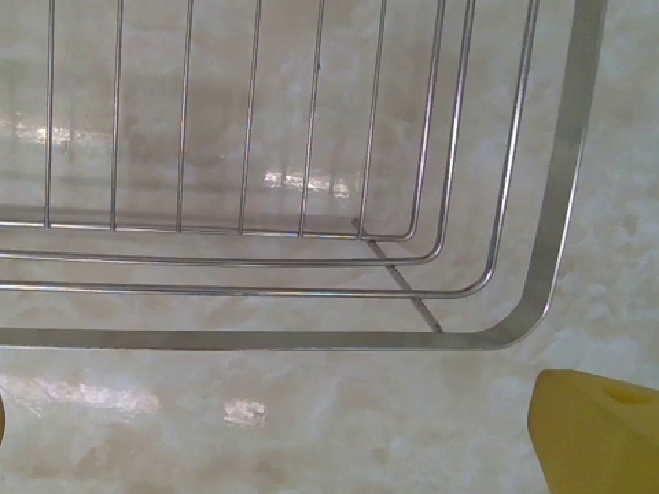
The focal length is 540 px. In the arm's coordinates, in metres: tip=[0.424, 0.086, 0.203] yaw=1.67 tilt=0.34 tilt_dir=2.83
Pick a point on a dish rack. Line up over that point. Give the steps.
Dish rack: at (356, 246)
Where the gripper would land: (212, 212)
Offset right in the image ≈ 0.079 m
Offset up in the image ≈ -0.022 m
Image right, in the arm's axes = (cos(yaw), sin(yaw)) = (cos(1.67), sin(1.67)) = (-0.099, 0.995)
Image up, in the arm's axes = (-sin(yaw), cos(yaw)) = (-0.995, -0.099)
Move = offset right × image right + offset up × image up = 0.079 × (-0.099, 0.995) + (-0.022) × (-0.995, -0.099) = (0.014, 0.081) m
Target = tip + move = (0.424, 0.086) + (0.014, 0.081) = (0.438, 0.167) m
Length of the move = √(0.014² + 0.081²) = 0.082 m
Lined up before moving (within 0.02 m)? 0.082 ≥ 0.02, so no
